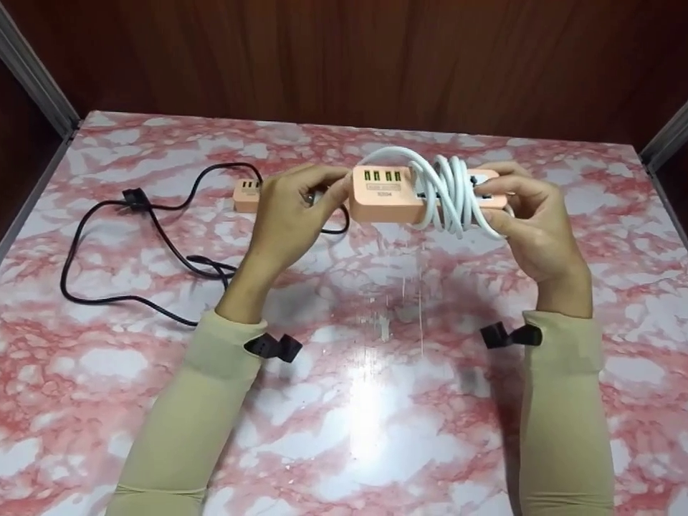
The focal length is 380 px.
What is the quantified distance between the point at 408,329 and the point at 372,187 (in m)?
0.25

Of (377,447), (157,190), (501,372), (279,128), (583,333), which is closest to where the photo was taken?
(583,333)

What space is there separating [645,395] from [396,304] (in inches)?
14.32

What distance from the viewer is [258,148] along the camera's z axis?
72.2cm

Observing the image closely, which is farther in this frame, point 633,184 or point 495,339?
point 633,184

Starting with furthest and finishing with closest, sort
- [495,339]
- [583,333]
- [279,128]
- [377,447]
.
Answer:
[279,128]
[377,447]
[495,339]
[583,333]

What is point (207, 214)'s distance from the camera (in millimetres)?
637

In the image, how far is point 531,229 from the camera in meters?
0.36

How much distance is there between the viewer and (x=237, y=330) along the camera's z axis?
1.239 feet

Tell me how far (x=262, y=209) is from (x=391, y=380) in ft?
0.92

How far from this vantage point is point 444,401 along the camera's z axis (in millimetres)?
489

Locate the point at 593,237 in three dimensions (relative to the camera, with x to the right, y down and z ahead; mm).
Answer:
(437, -36, 636)

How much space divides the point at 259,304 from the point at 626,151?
80.6 centimetres

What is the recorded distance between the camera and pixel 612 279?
1.945 ft

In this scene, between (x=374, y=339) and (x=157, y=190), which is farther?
(x=157, y=190)

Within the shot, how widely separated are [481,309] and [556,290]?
176 millimetres

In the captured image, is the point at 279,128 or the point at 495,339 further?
the point at 279,128

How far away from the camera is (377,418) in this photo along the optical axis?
478 mm

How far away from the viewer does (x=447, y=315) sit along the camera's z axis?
0.55 m

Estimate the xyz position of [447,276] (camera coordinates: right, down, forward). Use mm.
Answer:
(164, 29, 588)

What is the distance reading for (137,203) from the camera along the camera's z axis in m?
0.60

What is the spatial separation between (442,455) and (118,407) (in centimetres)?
40.4

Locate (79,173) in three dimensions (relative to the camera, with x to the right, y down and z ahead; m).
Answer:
(-0.454, -0.145, 0.676)
